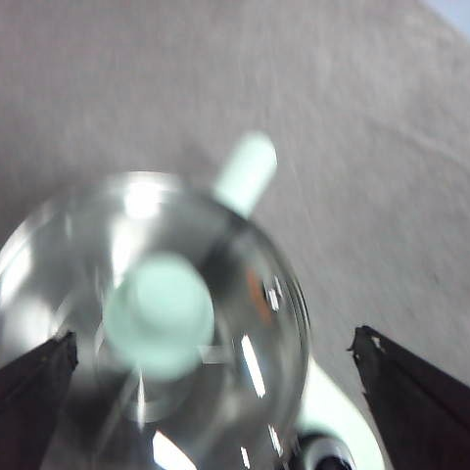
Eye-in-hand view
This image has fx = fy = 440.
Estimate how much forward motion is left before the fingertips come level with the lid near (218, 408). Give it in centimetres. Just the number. 8.3
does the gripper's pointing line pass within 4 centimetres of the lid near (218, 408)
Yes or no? No
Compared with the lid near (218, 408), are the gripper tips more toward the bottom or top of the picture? Top
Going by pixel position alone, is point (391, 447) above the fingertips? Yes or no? No
